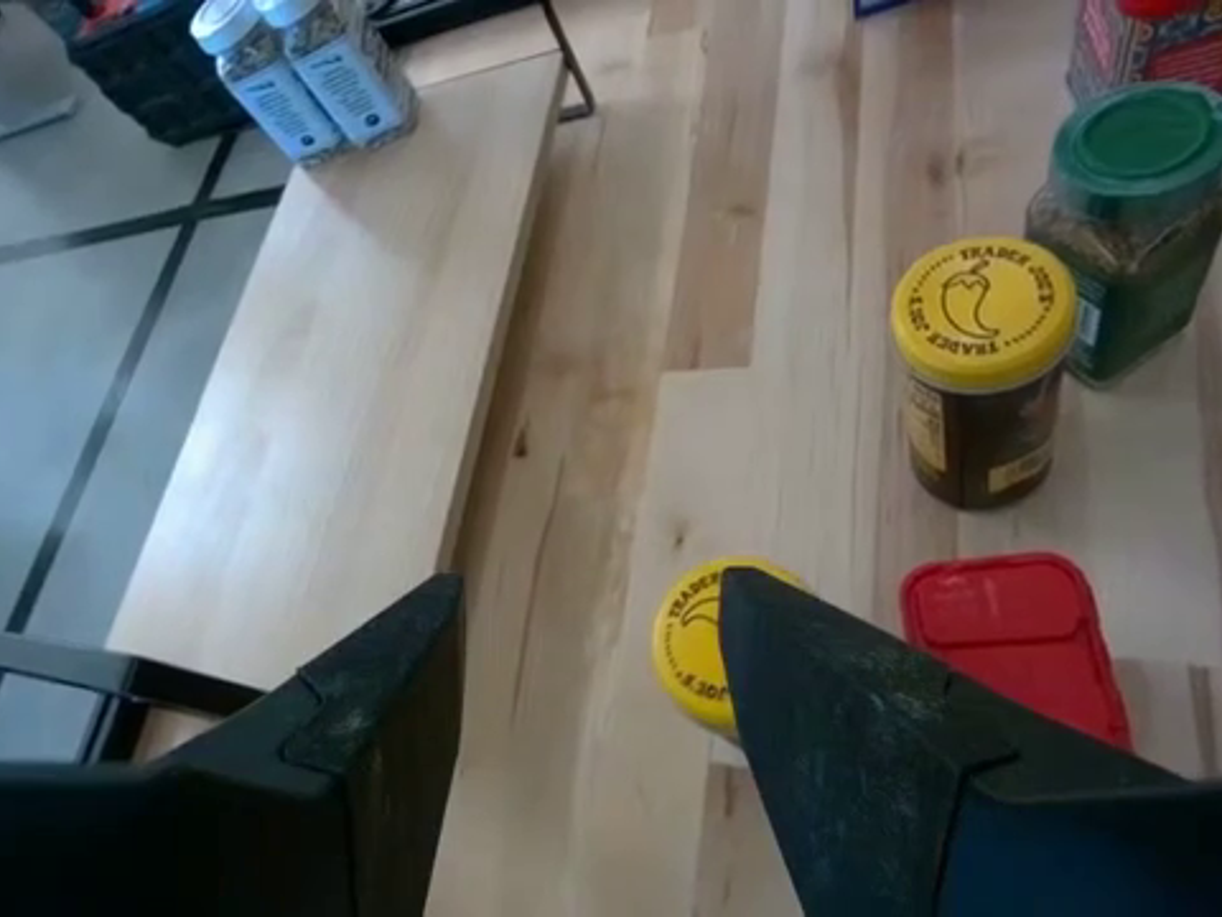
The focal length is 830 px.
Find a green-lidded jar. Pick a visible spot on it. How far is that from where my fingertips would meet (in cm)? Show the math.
Where the fingertips would meet: pixel (585, 611), depth ≈ 11.0 cm
Green-lidded jar: pixel (1134, 202), depth ≈ 24.2 cm
Forward = object depth - fingertip depth = 24.2 - 11.0 = 13.2 cm
Right of the fingertips ≈ 17.5 cm
Down from the fingertips ≈ -9.7 cm
Distance = sqrt(forward^2 + right^2 + down^2) = sqrt(13.2^2 + 17.5^2 + (-9.7)^2) = 24.0 cm
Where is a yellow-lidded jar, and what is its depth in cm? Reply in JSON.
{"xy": [981, 314], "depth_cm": 24.0}
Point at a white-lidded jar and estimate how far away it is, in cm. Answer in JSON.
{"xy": [263, 72], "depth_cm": 49.4}
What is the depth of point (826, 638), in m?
0.082
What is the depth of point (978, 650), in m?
0.227
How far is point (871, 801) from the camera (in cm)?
6.9
